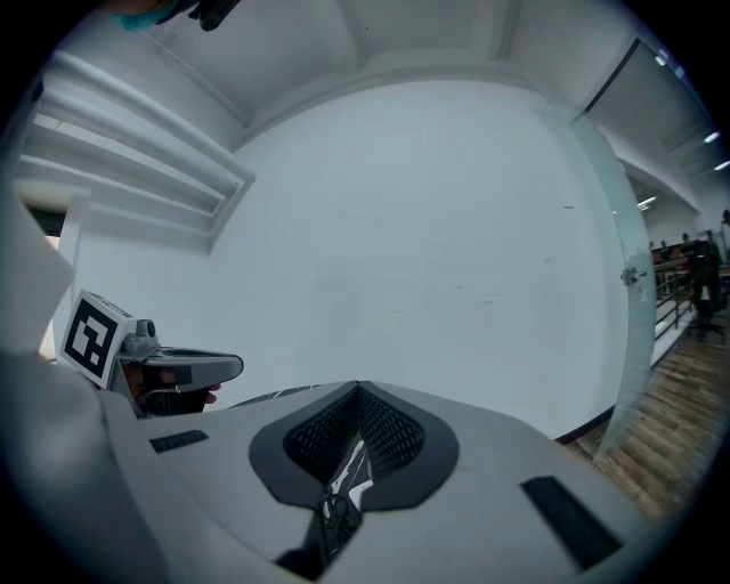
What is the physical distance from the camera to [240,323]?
0.861 meters

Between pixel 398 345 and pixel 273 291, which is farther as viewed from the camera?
pixel 273 291

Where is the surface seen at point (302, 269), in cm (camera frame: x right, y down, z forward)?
(-29.4, -11.5, 78.5)

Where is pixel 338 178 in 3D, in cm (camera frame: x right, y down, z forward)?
(-13.3, -58.2, 76.6)

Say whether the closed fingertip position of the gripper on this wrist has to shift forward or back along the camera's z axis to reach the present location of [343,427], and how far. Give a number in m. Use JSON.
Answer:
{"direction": "back", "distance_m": 0.026}

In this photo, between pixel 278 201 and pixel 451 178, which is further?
pixel 278 201

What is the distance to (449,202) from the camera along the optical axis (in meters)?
0.660

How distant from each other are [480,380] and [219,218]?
5.829 feet

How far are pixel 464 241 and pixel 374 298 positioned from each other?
453mm

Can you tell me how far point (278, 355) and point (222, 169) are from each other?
3.761ft

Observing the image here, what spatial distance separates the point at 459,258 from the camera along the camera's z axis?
0.650m

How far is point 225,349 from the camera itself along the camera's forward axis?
34.80 inches

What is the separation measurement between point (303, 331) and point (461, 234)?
0.824m

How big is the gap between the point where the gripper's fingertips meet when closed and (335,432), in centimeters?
3.8

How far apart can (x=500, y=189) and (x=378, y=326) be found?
0.856m

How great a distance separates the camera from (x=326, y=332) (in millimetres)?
752

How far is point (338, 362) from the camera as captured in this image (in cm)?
73.4

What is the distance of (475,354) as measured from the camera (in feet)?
2.039

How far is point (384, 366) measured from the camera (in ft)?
2.276

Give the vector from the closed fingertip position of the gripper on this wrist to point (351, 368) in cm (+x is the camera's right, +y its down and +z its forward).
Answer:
(-4.9, 27.8, 61.5)

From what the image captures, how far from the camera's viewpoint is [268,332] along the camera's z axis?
2.676 feet

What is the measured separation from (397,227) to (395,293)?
28.5 centimetres

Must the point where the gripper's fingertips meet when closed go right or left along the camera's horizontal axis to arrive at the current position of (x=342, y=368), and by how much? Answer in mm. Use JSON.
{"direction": "left", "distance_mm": 91}

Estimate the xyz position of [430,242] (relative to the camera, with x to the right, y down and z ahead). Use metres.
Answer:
(0.275, -0.216, 0.676)

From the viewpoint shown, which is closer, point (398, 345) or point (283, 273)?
point (398, 345)
